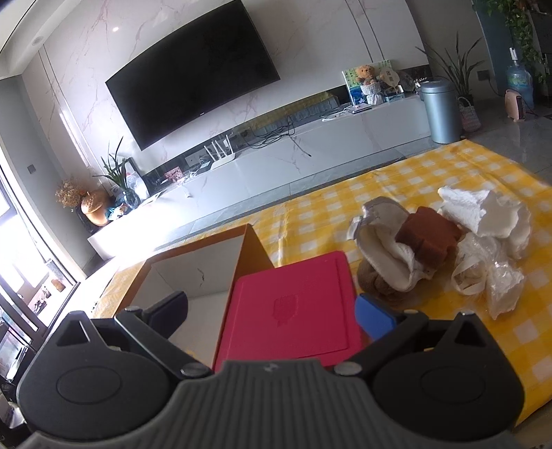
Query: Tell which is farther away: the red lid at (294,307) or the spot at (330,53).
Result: the spot at (330,53)
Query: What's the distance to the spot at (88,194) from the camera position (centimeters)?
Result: approx. 199.5 cm
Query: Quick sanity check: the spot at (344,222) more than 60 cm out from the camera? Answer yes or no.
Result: no
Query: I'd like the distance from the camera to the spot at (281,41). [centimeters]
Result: approx. 149.5 cm
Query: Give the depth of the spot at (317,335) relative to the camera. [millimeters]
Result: approx. 175 mm
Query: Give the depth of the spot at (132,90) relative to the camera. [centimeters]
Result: approx. 155.1 cm
